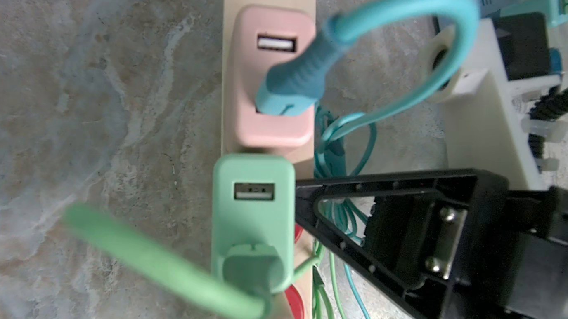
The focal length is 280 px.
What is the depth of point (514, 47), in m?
0.133
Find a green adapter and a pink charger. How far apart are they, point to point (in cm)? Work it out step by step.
Green adapter: at (254, 178), depth ~ 8.6 cm
Pink charger: at (273, 32), depth ~ 9.5 cm
Gap across the image ~ 4.8 cm
Depth gap = 9.5 - 8.6 = 0.9 cm
Total distance = sqrt(gap across the image**2 + depth gap**2) = sqrt(4.8**2 + 0.9**2) = 4.9 cm
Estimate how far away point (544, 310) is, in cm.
10.4
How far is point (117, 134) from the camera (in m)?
0.168
